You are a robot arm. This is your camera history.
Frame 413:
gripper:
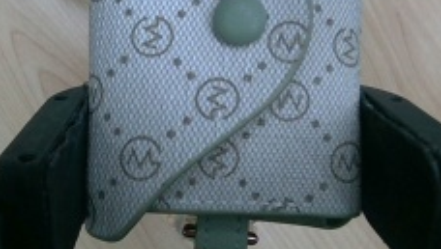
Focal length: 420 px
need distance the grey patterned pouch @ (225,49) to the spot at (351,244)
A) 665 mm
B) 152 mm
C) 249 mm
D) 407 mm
C
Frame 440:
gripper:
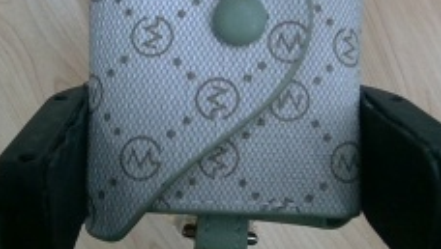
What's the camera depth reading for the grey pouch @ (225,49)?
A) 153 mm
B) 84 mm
B
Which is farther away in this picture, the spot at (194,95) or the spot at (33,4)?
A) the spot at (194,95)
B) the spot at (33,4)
B
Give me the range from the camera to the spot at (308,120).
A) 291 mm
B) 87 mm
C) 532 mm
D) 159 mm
B
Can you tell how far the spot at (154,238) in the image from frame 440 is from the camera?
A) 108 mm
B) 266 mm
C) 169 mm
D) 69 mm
B
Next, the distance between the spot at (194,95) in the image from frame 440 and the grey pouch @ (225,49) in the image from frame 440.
11 mm
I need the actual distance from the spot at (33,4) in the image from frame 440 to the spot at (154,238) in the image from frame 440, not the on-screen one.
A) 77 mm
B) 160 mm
B
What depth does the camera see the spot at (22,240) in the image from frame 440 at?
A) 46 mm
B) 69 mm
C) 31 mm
B
